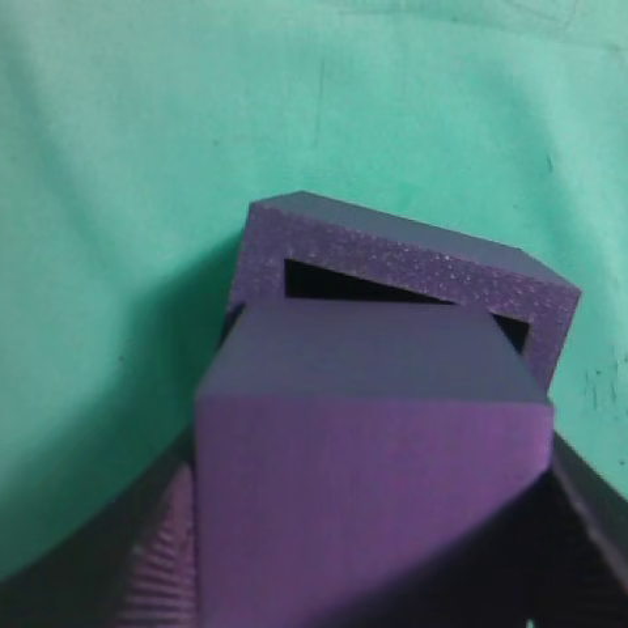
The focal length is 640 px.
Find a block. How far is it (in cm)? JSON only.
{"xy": [309, 245], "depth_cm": 15.6}
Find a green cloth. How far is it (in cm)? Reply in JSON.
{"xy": [599, 136], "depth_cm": 23.0}
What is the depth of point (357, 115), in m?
0.222
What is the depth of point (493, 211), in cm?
22.7
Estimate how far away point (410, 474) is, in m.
0.101
